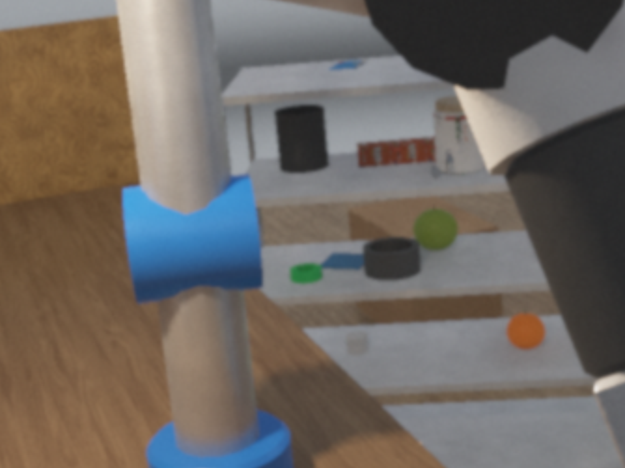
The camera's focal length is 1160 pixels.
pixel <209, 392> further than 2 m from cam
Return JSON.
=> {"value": false}
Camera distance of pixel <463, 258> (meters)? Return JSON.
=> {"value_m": 2.11}
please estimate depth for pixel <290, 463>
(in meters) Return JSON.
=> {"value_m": 0.80}
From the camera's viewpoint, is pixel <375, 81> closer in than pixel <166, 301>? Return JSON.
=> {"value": false}
